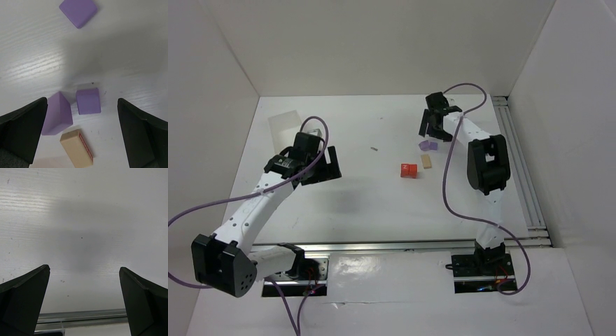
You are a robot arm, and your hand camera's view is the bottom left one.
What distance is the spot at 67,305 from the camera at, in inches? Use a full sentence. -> The camera is separated from the spot at 67,305 by 12.6 inches.
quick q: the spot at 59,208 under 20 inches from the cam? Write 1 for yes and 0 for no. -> 1
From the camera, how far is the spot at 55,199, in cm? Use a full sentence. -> The spot at 55,199 is at a depth of 25.2 centimeters.
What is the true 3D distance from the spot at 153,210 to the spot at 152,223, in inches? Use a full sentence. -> The real-world distance between the spot at 153,210 and the spot at 152,223 is approximately 1.0 inches.
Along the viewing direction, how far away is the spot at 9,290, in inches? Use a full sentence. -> In camera coordinates, the spot at 9,290 has a depth of 3.2 inches.
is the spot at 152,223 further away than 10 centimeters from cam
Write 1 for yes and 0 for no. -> 1
